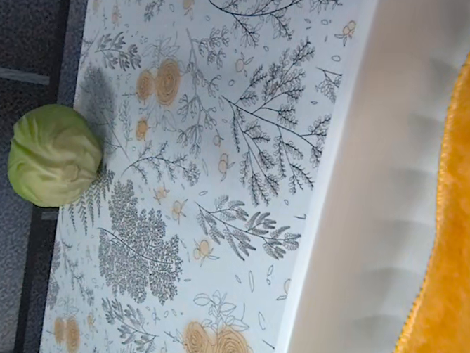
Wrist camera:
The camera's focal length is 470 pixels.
(1) Suppose two copies of the green cabbage near (x=55, y=144) slid sideways at the same speed in opposite directions. Which way, left or right, is the one that exits the photo last going?
Solution: Right
(2) Would panning the wrist camera slightly left bring the green cabbage near (x=55, y=144) nearer the image centre?
Solution: Yes
